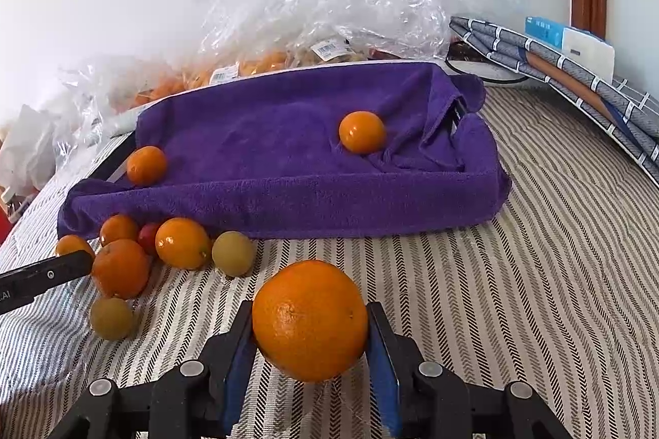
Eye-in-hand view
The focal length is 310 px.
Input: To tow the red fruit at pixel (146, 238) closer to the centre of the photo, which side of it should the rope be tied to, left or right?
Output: Right
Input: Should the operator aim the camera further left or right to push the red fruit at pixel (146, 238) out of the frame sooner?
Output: Right
